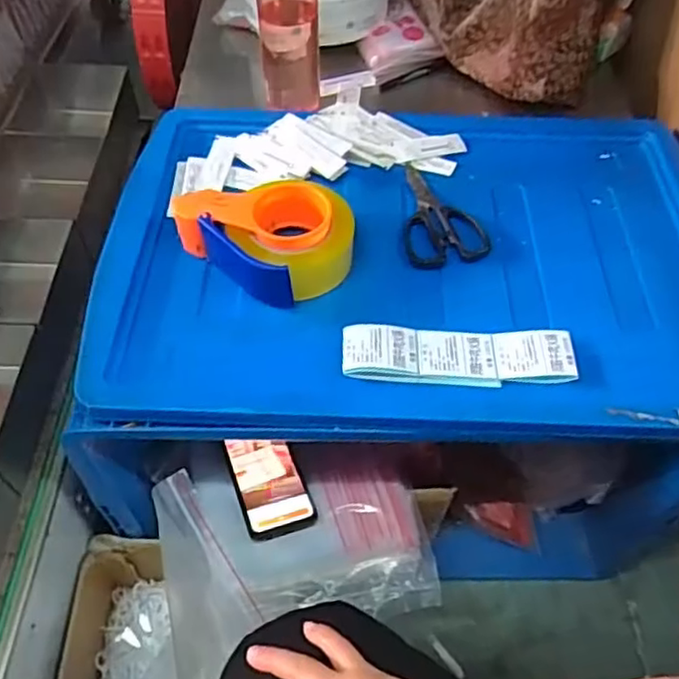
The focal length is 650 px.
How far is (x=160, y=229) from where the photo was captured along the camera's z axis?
0.698 m

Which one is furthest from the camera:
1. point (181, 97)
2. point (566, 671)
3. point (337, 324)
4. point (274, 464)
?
point (181, 97)

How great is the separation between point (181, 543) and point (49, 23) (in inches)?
50.73

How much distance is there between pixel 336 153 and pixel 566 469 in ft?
1.554

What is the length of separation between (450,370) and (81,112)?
2.536 ft

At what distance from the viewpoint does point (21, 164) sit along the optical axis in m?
0.921

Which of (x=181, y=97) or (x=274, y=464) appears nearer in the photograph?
(x=274, y=464)

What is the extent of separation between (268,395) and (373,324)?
121mm

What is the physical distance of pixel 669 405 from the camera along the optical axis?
22.61 inches

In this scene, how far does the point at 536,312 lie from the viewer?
0.646 meters

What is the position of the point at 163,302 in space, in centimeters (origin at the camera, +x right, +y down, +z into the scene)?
(-17.3, -3.6, 63.9)

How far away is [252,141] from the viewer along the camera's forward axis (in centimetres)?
78.5

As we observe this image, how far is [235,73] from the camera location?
103.3cm

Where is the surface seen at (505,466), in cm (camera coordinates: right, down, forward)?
(22.5, 17.3, 88.4)

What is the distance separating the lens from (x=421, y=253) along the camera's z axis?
692 millimetres

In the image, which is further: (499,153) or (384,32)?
(384,32)

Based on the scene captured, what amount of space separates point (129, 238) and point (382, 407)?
32.7 centimetres

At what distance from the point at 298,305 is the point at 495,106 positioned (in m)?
0.481

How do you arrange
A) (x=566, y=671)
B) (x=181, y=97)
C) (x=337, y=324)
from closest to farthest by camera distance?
(x=337, y=324), (x=566, y=671), (x=181, y=97)

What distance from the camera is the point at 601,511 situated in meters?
0.919

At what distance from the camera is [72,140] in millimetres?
1007

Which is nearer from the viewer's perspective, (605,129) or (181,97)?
(605,129)

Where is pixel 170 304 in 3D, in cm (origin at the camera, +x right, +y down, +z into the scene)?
(-16.5, -3.5, 63.9)
